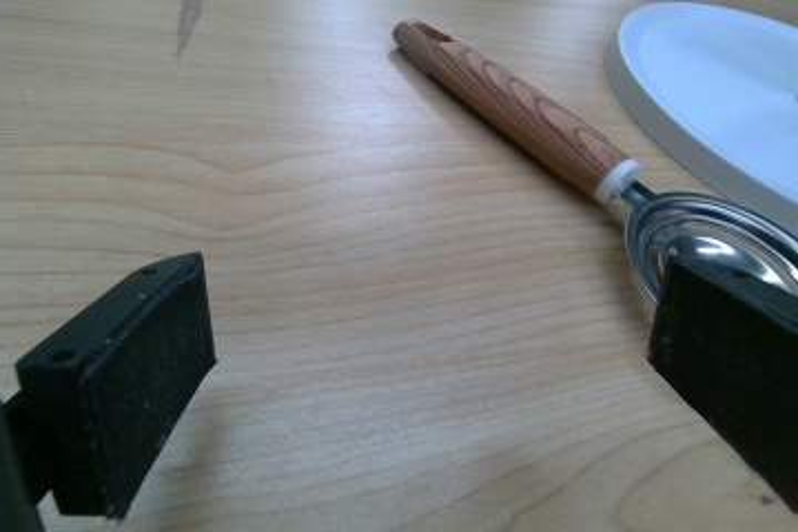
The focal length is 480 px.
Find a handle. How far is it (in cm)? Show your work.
Position in the image: (519, 109)
Edge pixels: (498, 127), (527, 85)
Span in the image = sqrt((527 - 498)^2 + (127 - 85)^2) = 51 px
Physical span ≈ 1.9 cm
Depth = focal length * physical span / span in the image = 480 * 1.9 / 51 = 17.9 cm
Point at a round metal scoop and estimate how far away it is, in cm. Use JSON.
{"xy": [683, 224], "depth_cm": 16.2}
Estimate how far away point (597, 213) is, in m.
0.175
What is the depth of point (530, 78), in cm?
22.6
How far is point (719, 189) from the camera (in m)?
0.196
